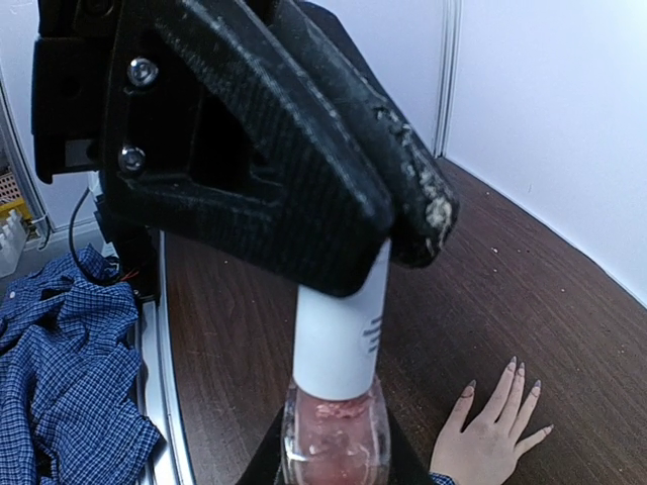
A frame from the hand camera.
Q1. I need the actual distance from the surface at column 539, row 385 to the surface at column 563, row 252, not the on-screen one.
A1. 34.1 cm

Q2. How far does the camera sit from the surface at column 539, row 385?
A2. 31.1 cm

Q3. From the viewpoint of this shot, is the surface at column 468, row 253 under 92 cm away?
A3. Yes

